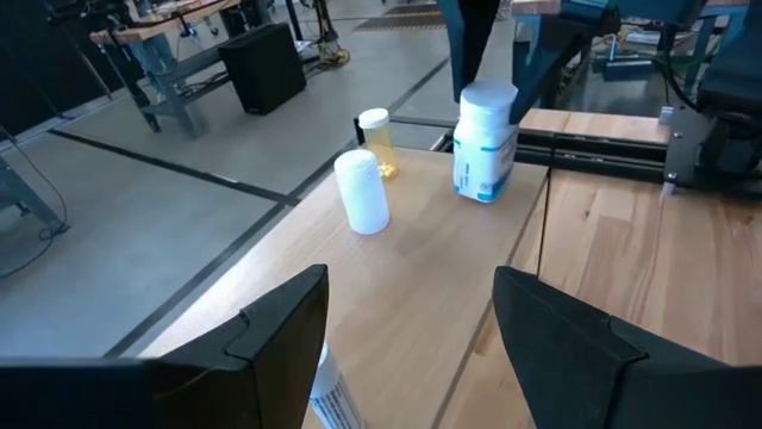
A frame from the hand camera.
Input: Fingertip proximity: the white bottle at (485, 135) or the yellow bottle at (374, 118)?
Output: The white bottle
